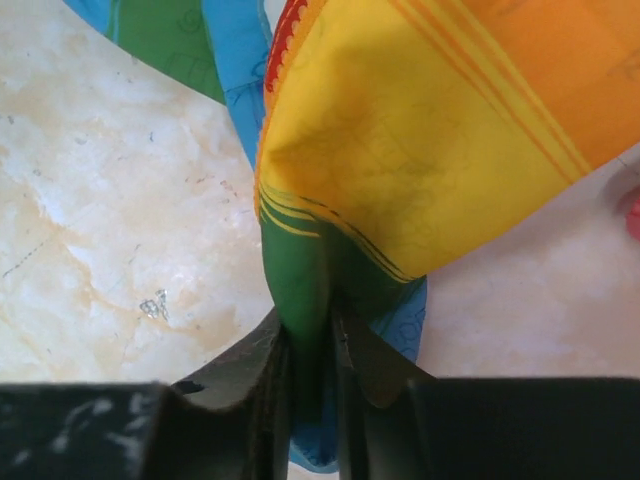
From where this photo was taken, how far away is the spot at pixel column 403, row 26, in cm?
8.7 cm.
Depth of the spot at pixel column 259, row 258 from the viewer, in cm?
16.5 cm.
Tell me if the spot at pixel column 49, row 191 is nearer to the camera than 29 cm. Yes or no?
Yes.
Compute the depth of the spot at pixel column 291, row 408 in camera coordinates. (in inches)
4.4 in.
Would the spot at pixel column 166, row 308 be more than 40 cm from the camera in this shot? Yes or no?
No.
